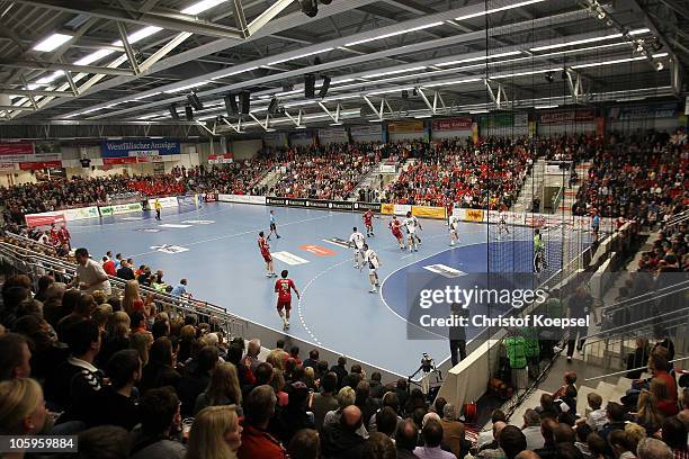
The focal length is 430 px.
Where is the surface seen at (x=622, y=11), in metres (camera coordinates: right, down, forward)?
(7.66, -6.01, 11.88)

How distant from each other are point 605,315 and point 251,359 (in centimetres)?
785

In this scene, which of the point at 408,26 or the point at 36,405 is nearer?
the point at 36,405

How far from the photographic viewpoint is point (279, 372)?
4.61 meters

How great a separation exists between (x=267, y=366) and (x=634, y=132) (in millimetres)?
30685

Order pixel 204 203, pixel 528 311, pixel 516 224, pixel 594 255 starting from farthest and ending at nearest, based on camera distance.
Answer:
1. pixel 204 203
2. pixel 516 224
3. pixel 594 255
4. pixel 528 311

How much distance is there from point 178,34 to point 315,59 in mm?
5119

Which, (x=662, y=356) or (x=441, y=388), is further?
(x=441, y=388)

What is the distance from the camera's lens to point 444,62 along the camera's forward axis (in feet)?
54.3

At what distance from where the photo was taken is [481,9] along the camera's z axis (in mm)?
9852

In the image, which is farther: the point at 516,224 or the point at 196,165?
the point at 196,165

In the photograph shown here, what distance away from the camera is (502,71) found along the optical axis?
21234 millimetres

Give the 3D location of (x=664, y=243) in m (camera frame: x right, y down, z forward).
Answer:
(9.19, 0.40, 12.35)

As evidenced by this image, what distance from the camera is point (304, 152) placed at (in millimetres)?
46188

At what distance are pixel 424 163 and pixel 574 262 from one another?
2138 cm

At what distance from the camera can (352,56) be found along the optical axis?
14734 millimetres

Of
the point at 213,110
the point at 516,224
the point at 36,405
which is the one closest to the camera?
the point at 36,405

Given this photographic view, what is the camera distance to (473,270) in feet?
53.0

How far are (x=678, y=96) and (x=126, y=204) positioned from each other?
40.1 meters

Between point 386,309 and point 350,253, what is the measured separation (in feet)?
24.2

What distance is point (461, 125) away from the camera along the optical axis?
3525 cm

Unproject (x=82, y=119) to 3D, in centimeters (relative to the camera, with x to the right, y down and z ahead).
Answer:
(-2105, -883, 3462)

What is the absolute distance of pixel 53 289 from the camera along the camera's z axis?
6.05 metres
